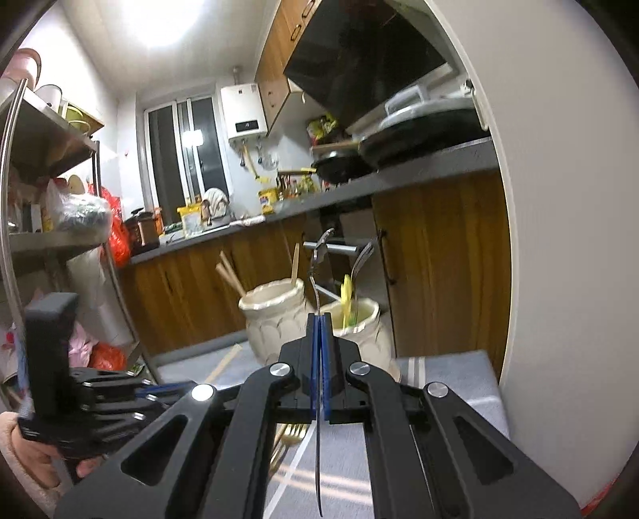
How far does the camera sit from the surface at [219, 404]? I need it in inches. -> 2.6 in
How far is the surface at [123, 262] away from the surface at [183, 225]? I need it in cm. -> 80.9 cm
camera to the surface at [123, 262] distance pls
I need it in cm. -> 106.5 cm
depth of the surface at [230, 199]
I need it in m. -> 1.979 m
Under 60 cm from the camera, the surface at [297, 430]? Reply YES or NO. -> YES
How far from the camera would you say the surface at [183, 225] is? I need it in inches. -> 71.4 in
